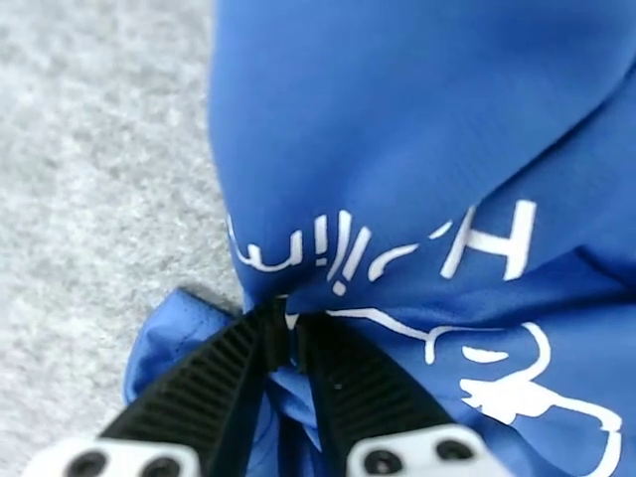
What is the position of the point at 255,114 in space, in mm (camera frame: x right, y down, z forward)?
(-11, -25, 94)

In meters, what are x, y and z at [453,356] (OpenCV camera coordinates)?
(0.039, 0.033, 0.122)

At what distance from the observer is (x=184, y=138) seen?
0.101m

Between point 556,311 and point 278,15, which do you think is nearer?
point 278,15

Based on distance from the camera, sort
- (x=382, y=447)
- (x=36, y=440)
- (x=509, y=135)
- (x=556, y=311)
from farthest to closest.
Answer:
1. (x=36, y=440)
2. (x=556, y=311)
3. (x=509, y=135)
4. (x=382, y=447)

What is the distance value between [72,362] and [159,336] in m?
0.036

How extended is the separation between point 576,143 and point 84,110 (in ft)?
0.343

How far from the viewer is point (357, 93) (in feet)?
0.302

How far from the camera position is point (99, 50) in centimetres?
9.0

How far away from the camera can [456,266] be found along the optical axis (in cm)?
11.1

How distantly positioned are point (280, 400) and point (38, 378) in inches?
3.12

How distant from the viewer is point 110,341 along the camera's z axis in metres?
0.137

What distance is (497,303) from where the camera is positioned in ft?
0.384

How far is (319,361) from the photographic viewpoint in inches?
4.00

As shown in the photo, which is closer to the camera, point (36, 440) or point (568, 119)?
point (568, 119)

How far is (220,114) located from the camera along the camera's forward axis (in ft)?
0.312

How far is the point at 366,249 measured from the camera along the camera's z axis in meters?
0.111

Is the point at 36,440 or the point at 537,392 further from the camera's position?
the point at 36,440

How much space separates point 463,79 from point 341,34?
0.026m

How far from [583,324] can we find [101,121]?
0.125 m

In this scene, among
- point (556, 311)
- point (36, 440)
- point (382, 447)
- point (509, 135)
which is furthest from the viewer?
point (36, 440)

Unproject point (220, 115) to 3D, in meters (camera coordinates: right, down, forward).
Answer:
(-0.018, -0.025, 0.095)
